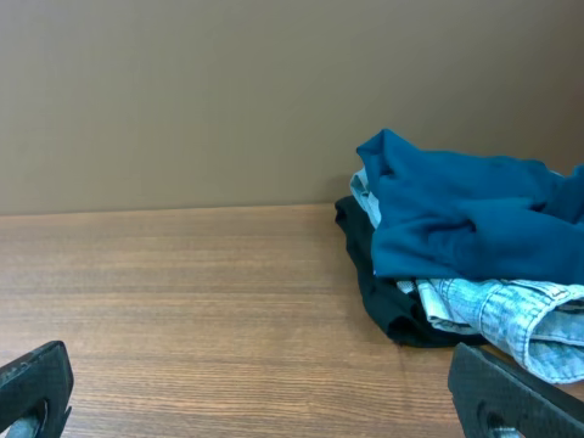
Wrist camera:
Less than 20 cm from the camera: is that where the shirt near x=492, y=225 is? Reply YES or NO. NO
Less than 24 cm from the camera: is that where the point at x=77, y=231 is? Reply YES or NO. NO
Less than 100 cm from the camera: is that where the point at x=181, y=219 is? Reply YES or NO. YES
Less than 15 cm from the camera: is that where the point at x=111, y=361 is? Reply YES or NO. NO
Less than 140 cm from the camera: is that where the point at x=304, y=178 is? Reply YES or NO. YES
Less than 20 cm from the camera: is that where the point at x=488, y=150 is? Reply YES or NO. NO
